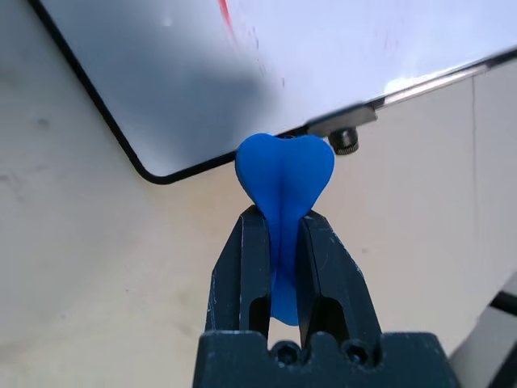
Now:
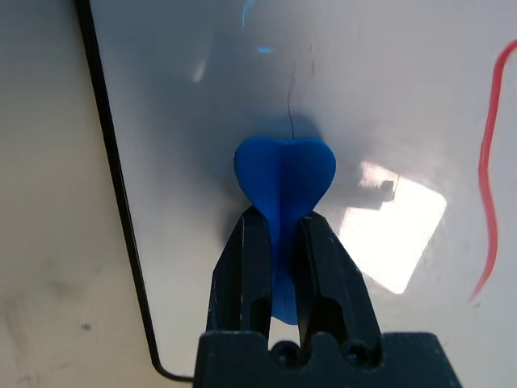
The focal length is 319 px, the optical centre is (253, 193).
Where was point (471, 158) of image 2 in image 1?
out of view
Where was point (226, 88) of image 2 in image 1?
out of view
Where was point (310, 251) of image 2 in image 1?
on the gripper
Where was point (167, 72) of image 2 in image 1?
out of view
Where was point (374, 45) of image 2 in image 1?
out of view
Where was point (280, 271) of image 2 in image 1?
moved
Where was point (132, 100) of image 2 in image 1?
out of view
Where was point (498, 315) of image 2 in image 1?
out of view
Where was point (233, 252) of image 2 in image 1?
on the gripper
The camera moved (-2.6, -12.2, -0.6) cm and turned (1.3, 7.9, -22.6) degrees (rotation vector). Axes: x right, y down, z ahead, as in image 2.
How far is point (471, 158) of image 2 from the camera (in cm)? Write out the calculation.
Match in image 1: out of view, so can't triangulate
Estimated depth ≈ 12.8 cm
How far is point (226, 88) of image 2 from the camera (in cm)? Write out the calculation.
Match in image 1: out of view, so can't triangulate
Estimated depth ≈ 12.2 cm
